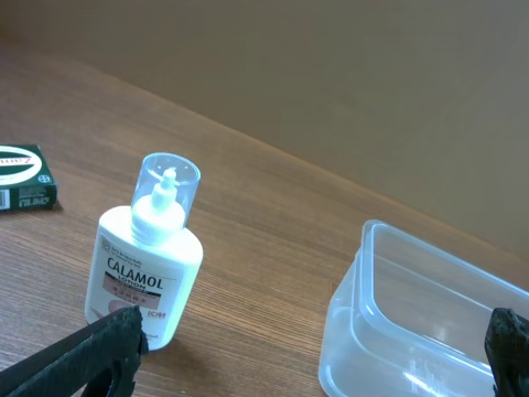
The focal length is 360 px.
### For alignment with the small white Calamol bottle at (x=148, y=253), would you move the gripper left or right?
left

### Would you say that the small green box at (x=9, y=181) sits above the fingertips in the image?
yes

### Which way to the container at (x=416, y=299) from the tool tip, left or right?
right

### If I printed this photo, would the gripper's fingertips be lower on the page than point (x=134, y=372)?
no

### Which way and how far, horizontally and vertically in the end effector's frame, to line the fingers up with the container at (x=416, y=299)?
10.1 cm to the right and 18.1 cm down

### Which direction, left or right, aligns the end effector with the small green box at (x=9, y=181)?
left

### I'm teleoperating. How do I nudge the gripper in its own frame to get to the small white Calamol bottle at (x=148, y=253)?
9.2 cm to the left, 4.0 cm down and 9.0 cm forward

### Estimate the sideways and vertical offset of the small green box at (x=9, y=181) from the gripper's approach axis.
24.1 cm to the left and 3.7 cm down

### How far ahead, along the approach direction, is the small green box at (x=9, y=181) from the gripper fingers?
18.3 cm

